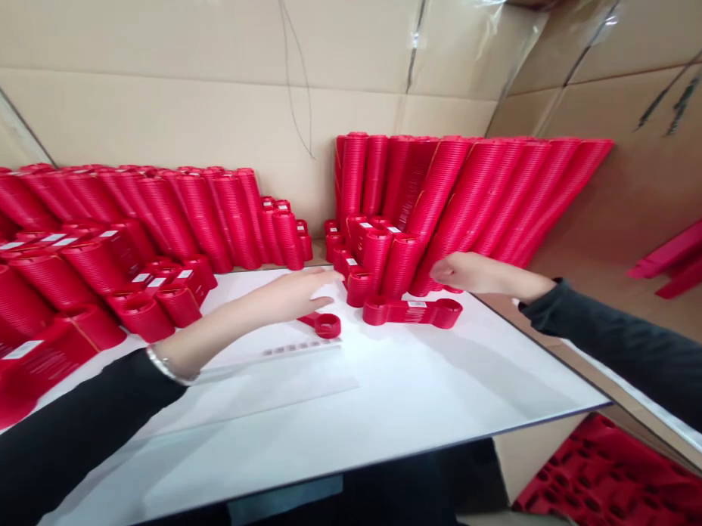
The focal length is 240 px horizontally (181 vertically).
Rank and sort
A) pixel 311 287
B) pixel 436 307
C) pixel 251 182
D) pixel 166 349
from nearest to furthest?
1. pixel 166 349
2. pixel 311 287
3. pixel 436 307
4. pixel 251 182

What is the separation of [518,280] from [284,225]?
0.375 meters

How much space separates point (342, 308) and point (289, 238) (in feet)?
0.694

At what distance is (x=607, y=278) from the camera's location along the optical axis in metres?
0.416

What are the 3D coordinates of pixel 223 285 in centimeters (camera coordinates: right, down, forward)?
(-26.4, 6.1, 47.4)

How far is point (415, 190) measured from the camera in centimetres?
40.2

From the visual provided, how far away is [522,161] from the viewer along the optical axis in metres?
0.342

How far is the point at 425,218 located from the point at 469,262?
0.133 meters

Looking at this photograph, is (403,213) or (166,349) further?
(403,213)

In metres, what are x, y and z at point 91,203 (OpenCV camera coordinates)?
(-0.418, -0.126, 0.351)

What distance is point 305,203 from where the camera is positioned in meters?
0.628

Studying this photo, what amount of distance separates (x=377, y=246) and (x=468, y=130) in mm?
489

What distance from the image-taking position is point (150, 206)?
38.5 cm

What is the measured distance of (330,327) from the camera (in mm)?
356

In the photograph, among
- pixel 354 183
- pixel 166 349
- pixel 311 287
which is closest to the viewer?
pixel 166 349

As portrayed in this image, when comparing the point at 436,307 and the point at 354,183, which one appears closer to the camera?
the point at 436,307

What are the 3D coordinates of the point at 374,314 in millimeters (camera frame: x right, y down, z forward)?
(36, 110, 390)

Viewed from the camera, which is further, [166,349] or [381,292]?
[381,292]

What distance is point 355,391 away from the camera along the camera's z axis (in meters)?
0.281

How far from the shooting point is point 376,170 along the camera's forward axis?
0.463 meters

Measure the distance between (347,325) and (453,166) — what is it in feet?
1.148

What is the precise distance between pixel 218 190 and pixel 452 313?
479mm

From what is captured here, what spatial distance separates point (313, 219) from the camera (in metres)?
0.658
